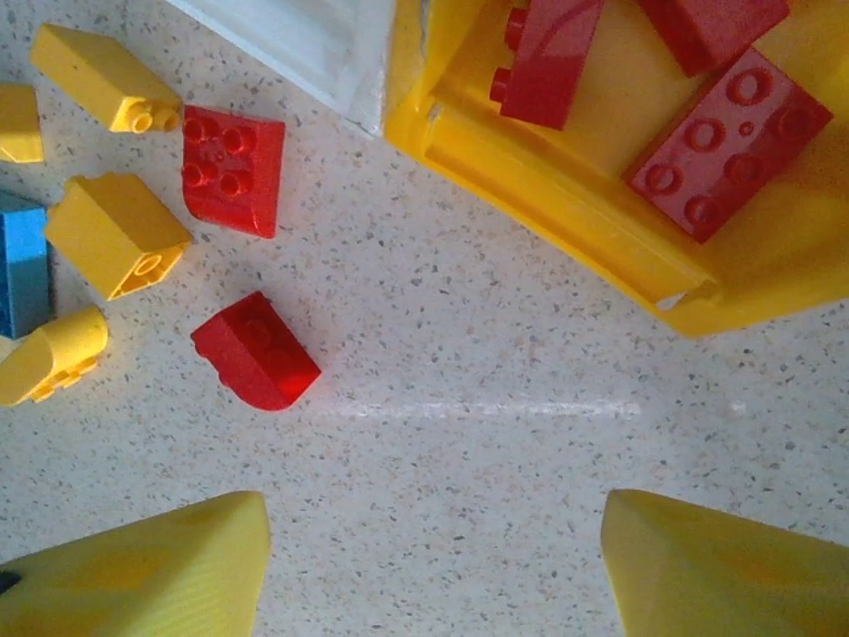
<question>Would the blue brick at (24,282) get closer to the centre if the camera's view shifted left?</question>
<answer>yes</answer>
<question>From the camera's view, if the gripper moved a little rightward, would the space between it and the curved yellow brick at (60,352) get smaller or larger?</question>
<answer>larger</answer>
